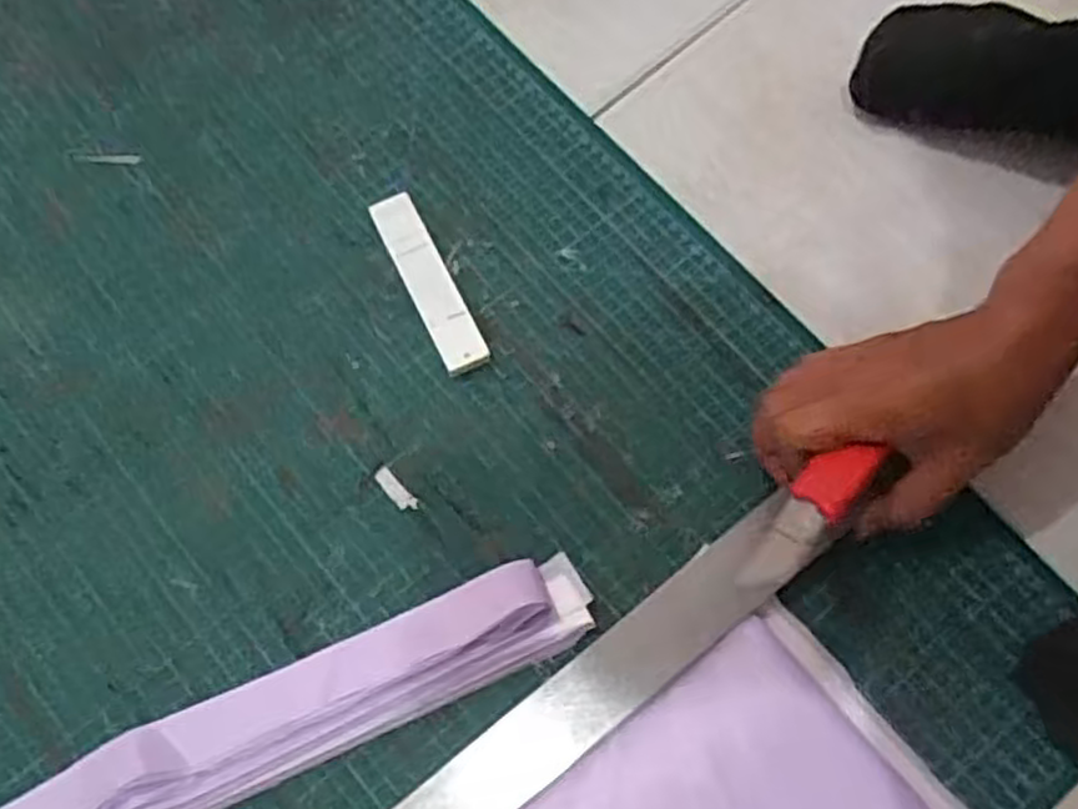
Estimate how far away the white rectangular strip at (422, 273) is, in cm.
52.3
